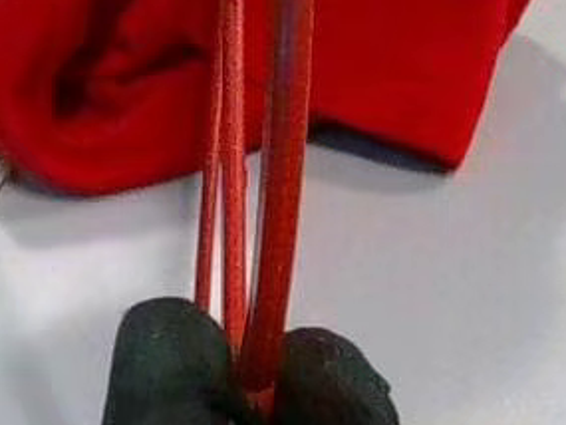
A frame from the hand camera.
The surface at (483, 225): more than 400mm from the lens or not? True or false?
false
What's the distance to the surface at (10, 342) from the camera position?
21.0cm
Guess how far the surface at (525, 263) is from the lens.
23.3cm
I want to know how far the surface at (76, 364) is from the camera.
20.4cm
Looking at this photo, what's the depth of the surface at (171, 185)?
26.3cm
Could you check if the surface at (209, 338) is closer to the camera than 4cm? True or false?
false
